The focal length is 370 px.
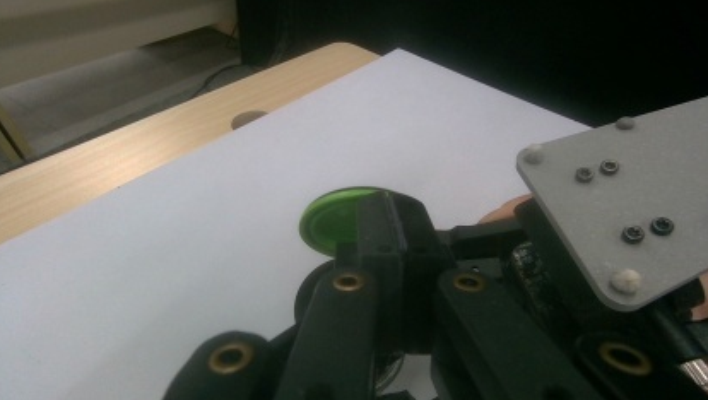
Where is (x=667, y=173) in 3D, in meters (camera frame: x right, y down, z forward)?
(0.082, -0.007, 0.097)

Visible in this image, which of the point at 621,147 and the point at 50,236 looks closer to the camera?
the point at 621,147

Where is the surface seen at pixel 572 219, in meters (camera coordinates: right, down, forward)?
(0.057, 0.005, 0.097)

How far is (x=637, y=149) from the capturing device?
104mm

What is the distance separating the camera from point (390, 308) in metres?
0.078

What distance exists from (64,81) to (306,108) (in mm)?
1619

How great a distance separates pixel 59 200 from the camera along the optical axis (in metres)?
0.297

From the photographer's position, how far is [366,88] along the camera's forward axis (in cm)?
43.5

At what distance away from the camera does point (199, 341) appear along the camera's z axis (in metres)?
0.211

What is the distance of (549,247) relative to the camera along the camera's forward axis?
0.375ft

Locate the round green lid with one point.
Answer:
(334, 219)

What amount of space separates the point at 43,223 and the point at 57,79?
162.8 cm

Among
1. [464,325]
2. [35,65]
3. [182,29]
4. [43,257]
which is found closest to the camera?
[464,325]

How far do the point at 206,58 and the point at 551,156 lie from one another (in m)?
1.912

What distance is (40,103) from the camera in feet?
4.505

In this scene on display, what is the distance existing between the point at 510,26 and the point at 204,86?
1.356m

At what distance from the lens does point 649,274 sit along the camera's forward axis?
0.083 metres
